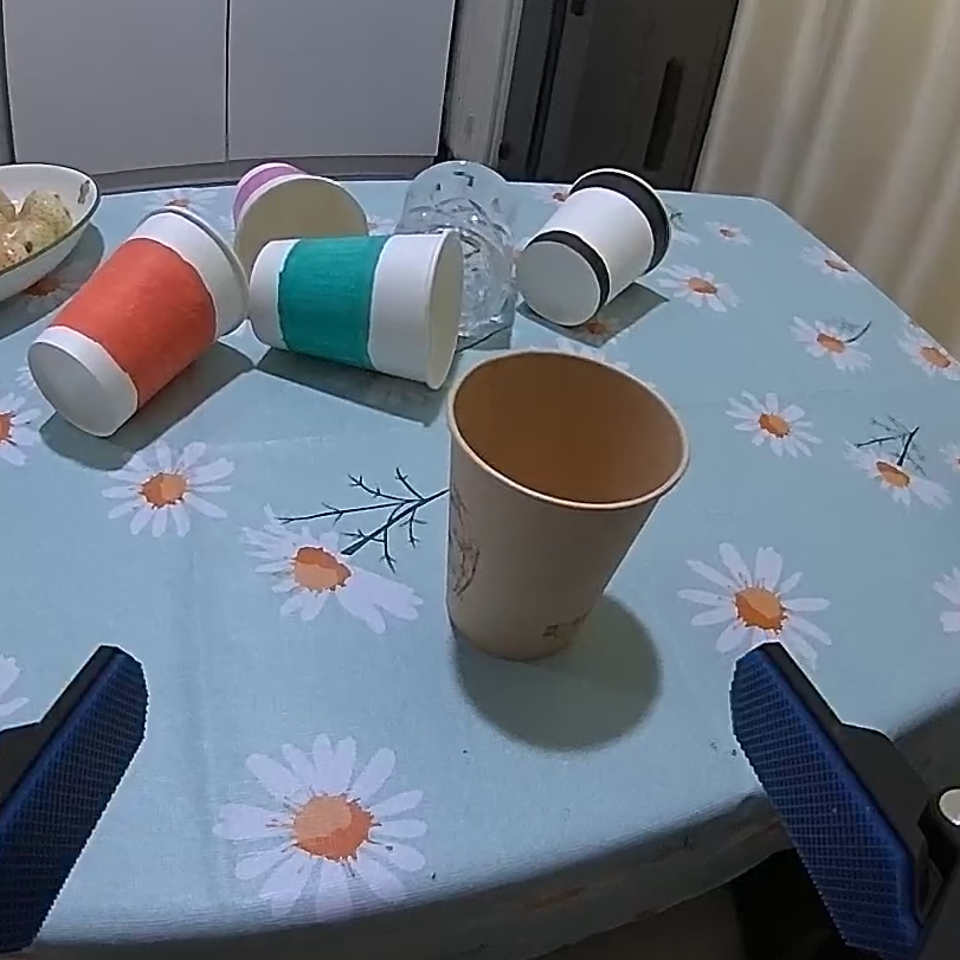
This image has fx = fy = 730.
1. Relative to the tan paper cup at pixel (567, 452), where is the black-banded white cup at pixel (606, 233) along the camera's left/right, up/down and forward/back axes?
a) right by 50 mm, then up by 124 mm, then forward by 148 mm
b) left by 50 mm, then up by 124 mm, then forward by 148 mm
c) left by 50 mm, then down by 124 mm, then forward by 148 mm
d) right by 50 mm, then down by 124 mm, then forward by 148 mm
a
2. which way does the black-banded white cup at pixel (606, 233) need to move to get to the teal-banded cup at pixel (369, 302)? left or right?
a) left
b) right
a
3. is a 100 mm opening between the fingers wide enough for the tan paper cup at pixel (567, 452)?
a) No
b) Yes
b
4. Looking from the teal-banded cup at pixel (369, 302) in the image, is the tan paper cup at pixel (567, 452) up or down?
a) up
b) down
b
